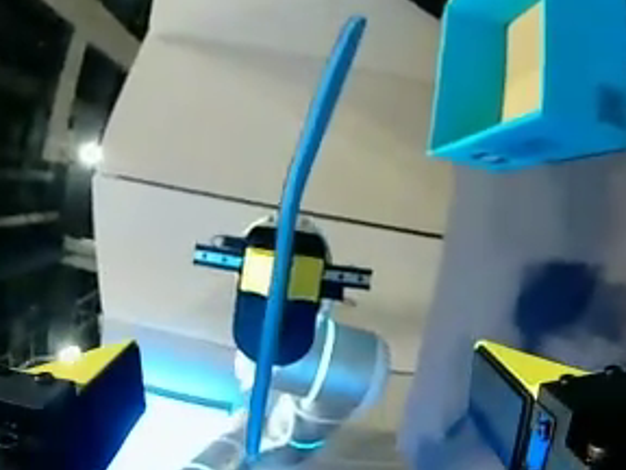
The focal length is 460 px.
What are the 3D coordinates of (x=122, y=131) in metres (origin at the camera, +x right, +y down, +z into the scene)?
(-0.778, -0.407, 1.722)

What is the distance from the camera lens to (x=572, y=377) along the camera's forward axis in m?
0.08

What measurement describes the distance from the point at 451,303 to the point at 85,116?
5895 mm

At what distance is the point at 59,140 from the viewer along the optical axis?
5249mm

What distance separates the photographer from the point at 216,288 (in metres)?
1.95

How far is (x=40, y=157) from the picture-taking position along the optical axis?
503.6cm

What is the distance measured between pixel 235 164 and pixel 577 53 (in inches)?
58.11

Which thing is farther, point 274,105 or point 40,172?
point 40,172

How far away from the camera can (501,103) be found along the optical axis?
0.78 metres

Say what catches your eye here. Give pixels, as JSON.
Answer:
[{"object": "insole", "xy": [290, 194]}]

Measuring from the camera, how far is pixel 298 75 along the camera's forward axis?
1.88 meters

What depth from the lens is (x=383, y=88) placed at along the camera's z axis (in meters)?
1.91

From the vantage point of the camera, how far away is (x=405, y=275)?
1867 mm

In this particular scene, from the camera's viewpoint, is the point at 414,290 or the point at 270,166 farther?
the point at 414,290

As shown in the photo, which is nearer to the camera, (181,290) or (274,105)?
(274,105)

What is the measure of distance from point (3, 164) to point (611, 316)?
222.01 inches

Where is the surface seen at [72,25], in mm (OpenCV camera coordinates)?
(-2934, -2468, 4574)

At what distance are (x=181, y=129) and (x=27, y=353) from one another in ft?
17.92
